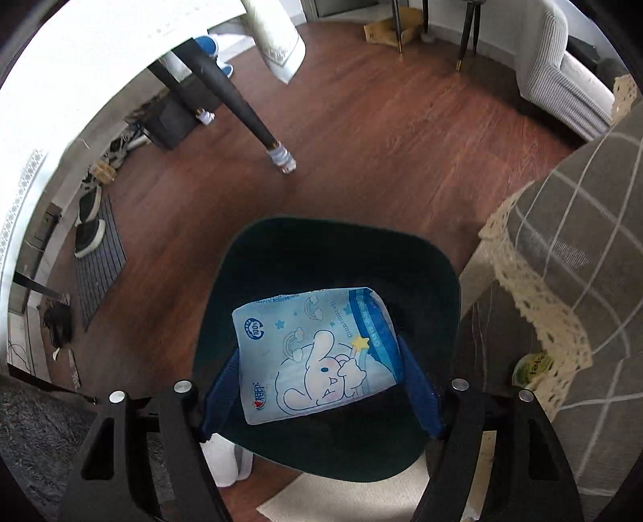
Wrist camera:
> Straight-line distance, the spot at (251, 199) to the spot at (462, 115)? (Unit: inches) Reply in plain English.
Between the spot at (251, 199) and the spot at (462, 115), the distance is 27.9in.
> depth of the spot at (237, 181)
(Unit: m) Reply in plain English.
Looking through the camera, the spot at (237, 181) is about 0.634m away.
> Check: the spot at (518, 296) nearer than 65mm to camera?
no
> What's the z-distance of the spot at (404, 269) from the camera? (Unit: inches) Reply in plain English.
From where the picture was taken, the spot at (404, 269) is about 10.3in away.
